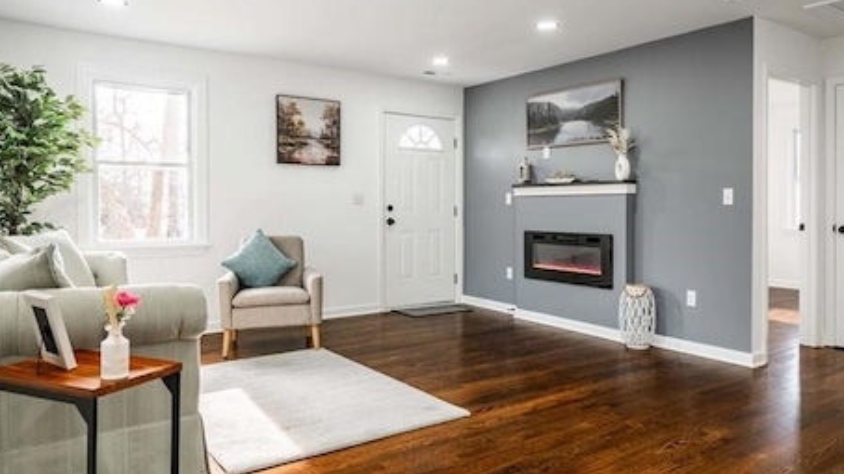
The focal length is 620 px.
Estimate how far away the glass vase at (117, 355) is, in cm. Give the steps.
Edge pixels: (115, 324), (115, 380)
True size ~ 16.2 cm
Size in pixels = 380 - 324 = 56 px
Depth = focal length * true size / size in pixels = 620 * 16.2 / 56 = 179.4 cm
